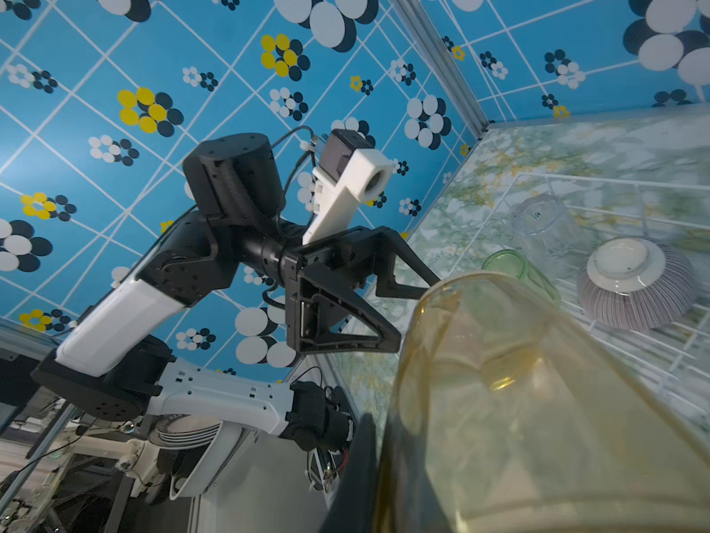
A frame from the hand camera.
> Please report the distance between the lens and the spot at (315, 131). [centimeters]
70.4
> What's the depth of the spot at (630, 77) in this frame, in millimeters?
465
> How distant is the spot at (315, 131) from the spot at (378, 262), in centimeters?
51.6
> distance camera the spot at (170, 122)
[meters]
0.616
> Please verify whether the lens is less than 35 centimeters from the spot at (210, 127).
no
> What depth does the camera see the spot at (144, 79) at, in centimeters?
58.3
